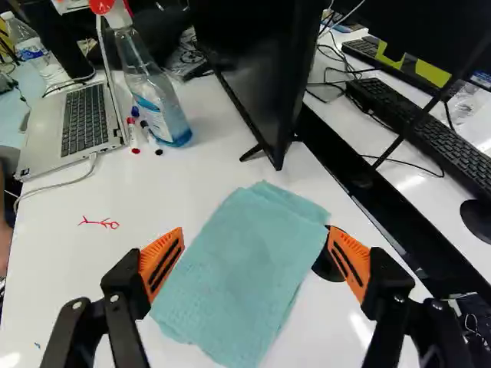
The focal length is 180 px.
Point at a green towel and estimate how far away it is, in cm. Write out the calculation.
Position in the image: (234, 277)
Edge pixels: (198, 346), (291, 193)
Size in the image = sqrt((291 - 198)^2 + (346 - 193)^2) = 179 px
Physical size ≈ 26.8 cm
Distance = focal length * physical size / size in the image = 180 * 26.8 / 179 = 26.9 cm
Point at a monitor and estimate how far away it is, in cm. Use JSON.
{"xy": [256, 61], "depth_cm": 26.4}
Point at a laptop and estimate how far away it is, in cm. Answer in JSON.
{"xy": [84, 116], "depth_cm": 46.4}
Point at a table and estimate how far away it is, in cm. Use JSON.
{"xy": [196, 179], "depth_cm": 37.6}
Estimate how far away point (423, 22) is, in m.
0.309
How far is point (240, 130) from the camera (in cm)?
45.1
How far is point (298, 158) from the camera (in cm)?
40.5
